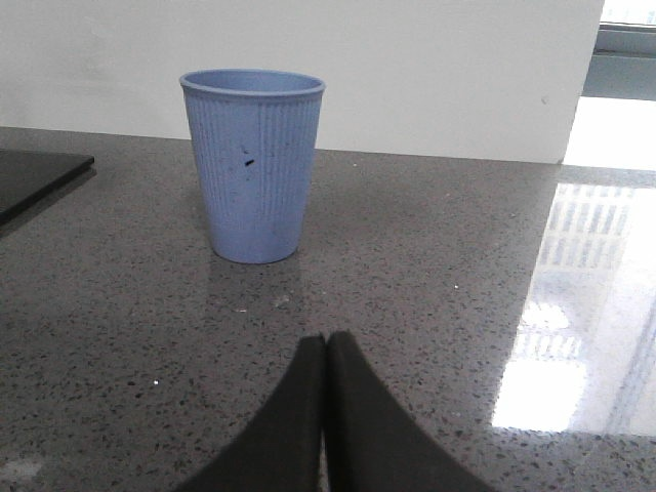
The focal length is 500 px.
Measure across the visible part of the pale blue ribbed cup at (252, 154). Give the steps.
True size ≈ 12.5 cm
Edges: (252, 70), (252, 262)
Apparent size = 262 − 70 = 192 px
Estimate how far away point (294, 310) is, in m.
0.272
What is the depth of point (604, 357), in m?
0.253
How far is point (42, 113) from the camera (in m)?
0.551
